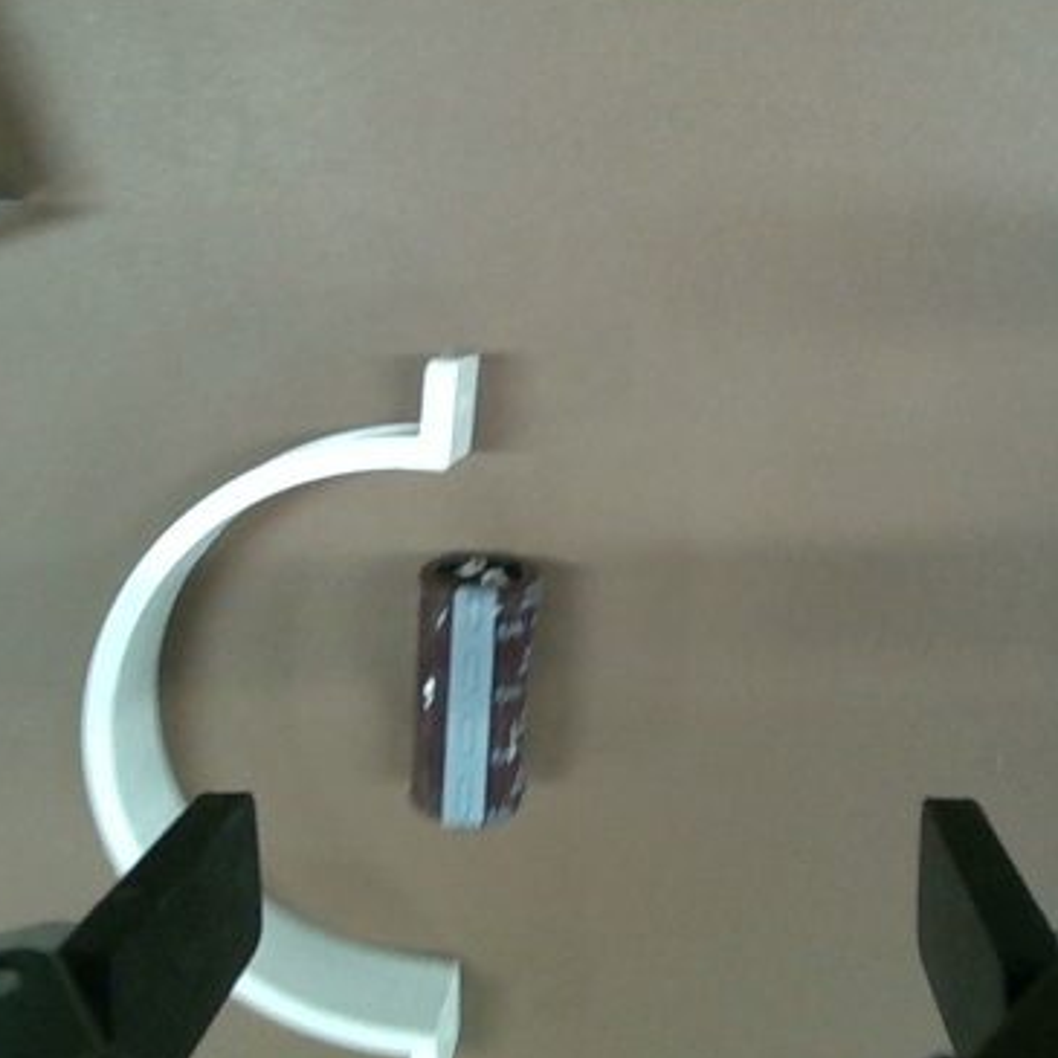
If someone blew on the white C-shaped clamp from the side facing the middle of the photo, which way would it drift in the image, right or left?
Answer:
left
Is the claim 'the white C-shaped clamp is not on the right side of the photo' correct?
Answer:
yes
